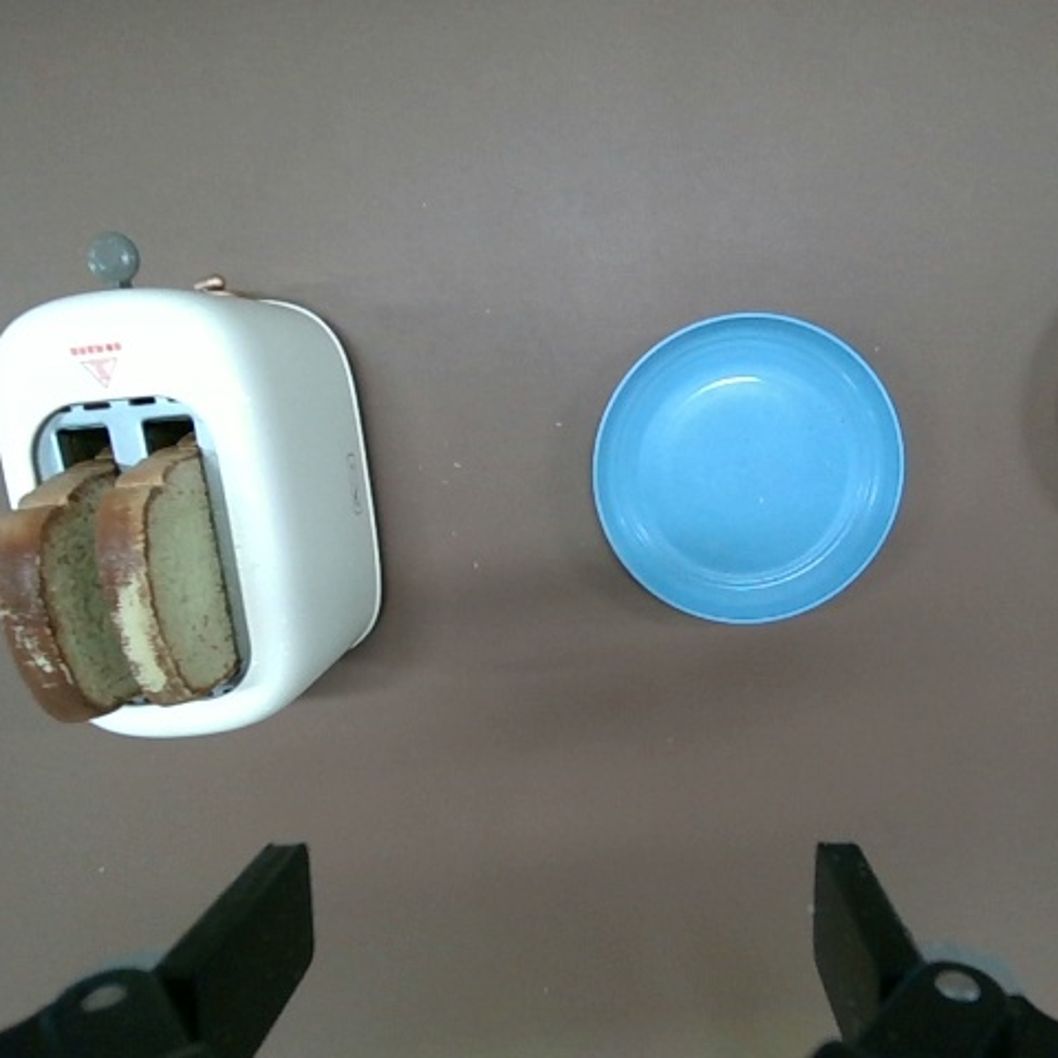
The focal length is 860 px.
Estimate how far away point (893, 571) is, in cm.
58.3
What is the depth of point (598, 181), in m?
0.533
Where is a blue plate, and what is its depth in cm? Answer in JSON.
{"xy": [748, 452], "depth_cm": 56.2}
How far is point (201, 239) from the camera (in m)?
0.538
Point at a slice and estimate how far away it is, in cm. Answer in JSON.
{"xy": [51, 605], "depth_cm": 35.1}
